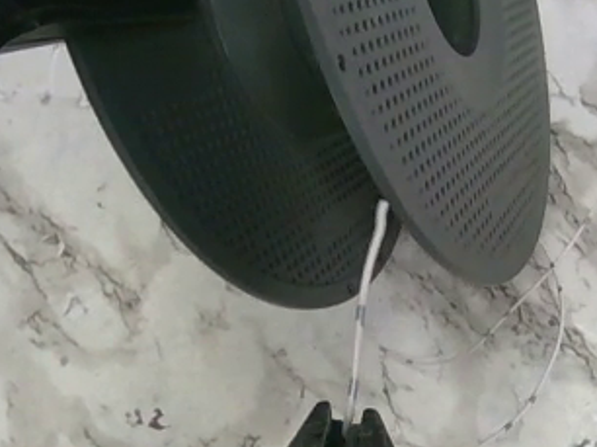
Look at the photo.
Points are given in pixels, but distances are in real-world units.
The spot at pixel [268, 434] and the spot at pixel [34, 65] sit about 214mm from each other.
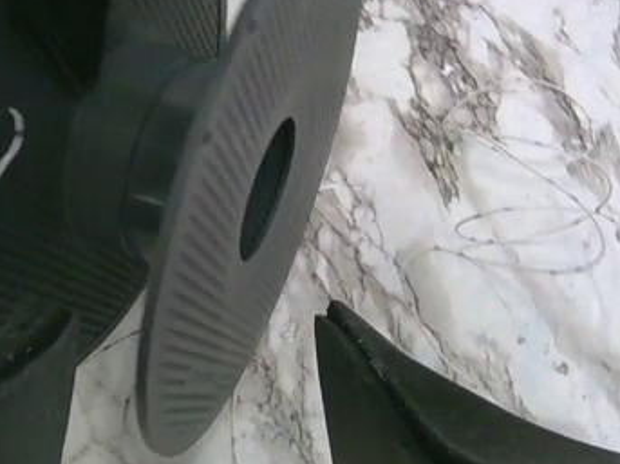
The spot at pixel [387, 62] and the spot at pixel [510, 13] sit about 95mm from each other.
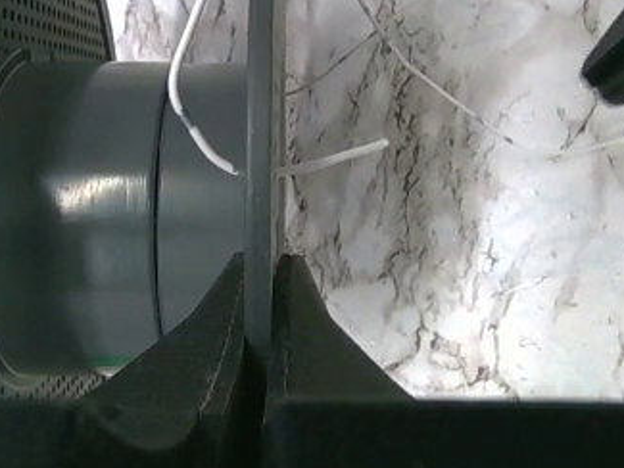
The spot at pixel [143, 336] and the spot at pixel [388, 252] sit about 159mm from each other.
